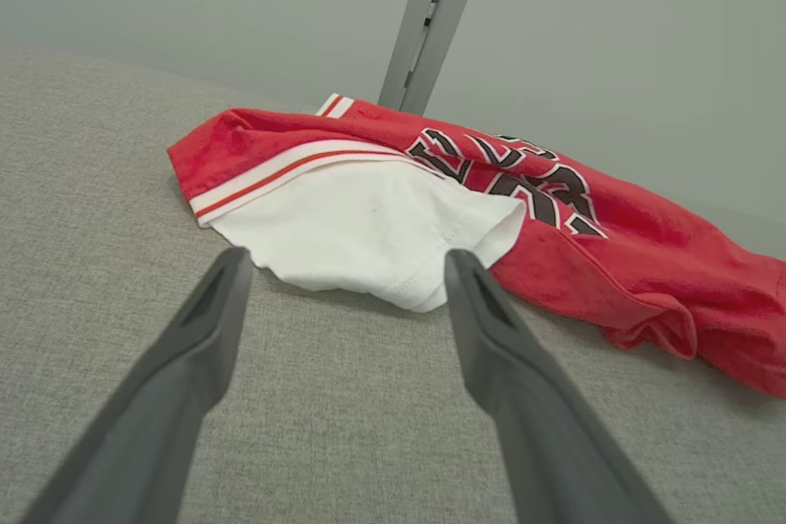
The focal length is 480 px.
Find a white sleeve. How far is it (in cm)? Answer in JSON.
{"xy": [372, 229], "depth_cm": 24.4}
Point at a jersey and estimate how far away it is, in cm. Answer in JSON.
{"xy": [589, 264], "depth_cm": 24.3}
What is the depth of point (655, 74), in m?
0.733
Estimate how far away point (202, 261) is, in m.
0.237
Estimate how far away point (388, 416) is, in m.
0.197
